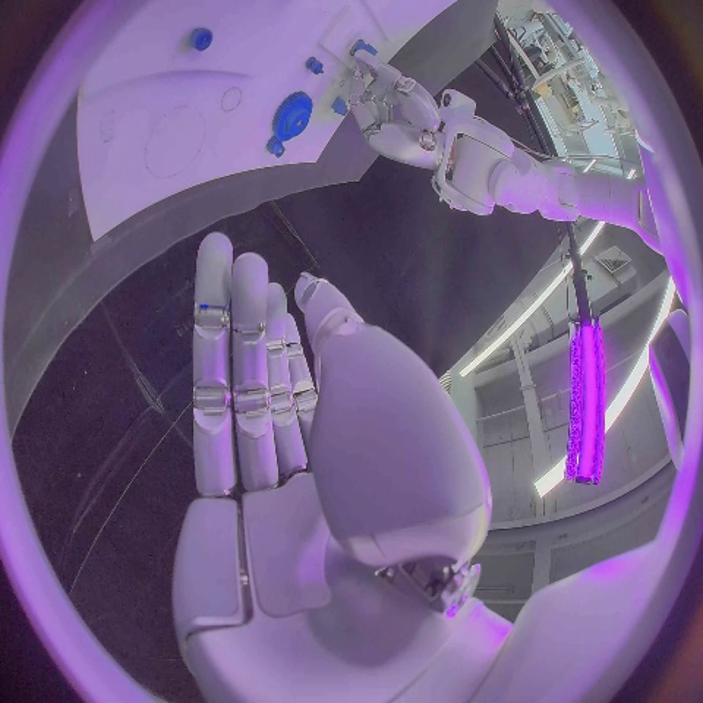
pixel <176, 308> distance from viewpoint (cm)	54
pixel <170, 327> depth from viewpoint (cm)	52
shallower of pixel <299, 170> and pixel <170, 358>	pixel <299, 170>
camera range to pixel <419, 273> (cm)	99
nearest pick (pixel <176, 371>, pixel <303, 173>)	pixel <303, 173>
